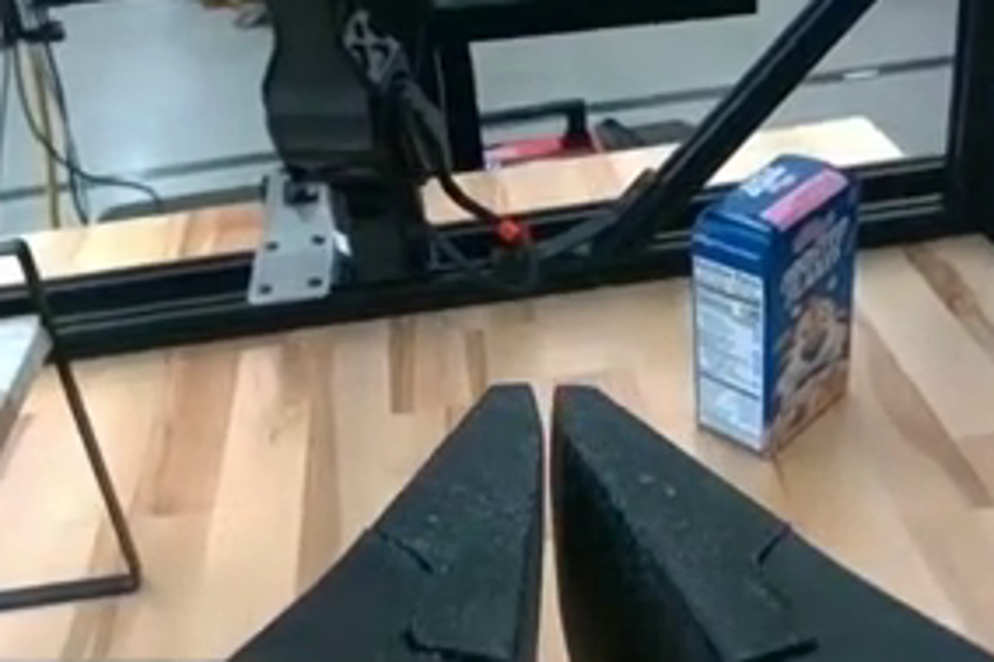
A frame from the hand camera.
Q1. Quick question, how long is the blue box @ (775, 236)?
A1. 13.4cm

